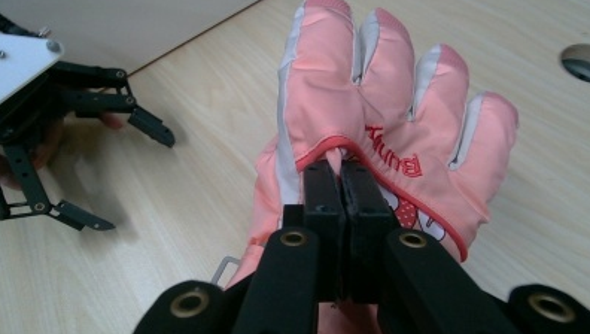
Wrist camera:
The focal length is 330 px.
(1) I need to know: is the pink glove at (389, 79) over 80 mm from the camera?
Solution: yes
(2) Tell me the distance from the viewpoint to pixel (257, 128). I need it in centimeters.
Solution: 28.9 cm, roughly.
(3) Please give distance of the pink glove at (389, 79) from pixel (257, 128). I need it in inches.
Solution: I'd say 6.9 in.
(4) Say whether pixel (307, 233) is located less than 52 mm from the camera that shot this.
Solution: no
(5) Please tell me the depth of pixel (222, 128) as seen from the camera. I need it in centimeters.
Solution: Roughly 29.4 cm from the viewpoint.
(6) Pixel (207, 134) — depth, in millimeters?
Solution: 293 mm from the camera.
